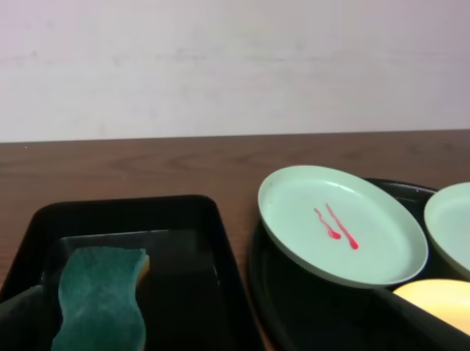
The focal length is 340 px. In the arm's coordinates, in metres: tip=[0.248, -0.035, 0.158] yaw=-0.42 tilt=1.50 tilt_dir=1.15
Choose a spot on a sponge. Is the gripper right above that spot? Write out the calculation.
Sponge: pixel (100, 304)
Going straight down, the gripper lands: below the image
Gap right in the image ~ -0.077 m
Gap up in the image ~ 0.113 m
Image right, in the arm's axes = (cos(yaw), sin(yaw)) = (cos(-0.42), sin(-0.42)) = (0.913, -0.408)
Image up, in the arm's axes = (-sin(yaw), cos(yaw)) = (0.408, 0.913)
Move = gap right * image right + gap up * image up = -0.077 * (0.913, -0.408) + 0.113 * (0.408, 0.913) = (-0.024, 0.135) m
Target = tip + move = (0.248, -0.035) + (-0.024, 0.135) = (0.224, 0.100) m
Length of the move = sqrt((-0.024)**2 + 0.135**2) = 0.137 m
Lined up (within 0.02 m)? 0.137 >= 0.02, so no
